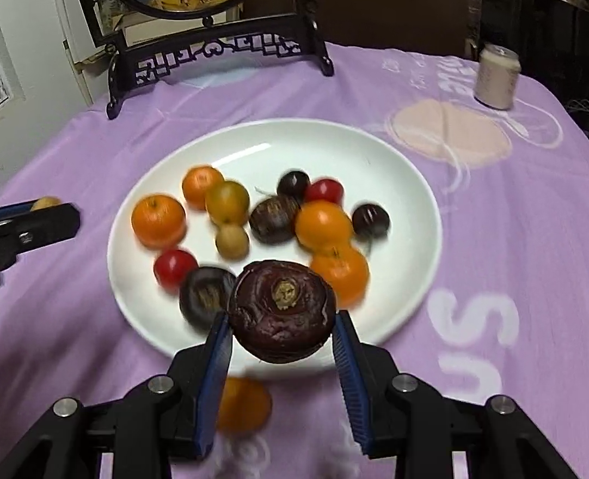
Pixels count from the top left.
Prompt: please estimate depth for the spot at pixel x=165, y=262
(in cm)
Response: Roughly 21.7 centimetres.

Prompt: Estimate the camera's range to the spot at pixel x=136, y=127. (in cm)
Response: Somewhere near 42.8 centimetres.

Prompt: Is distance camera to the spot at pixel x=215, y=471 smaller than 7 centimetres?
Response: nope

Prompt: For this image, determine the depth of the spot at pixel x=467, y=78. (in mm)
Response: Depth: 483 millimetres.

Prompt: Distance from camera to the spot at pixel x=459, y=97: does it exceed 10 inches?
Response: yep

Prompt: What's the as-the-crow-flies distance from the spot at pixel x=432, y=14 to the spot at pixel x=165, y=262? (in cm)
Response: Roughly 115.9 centimetres.

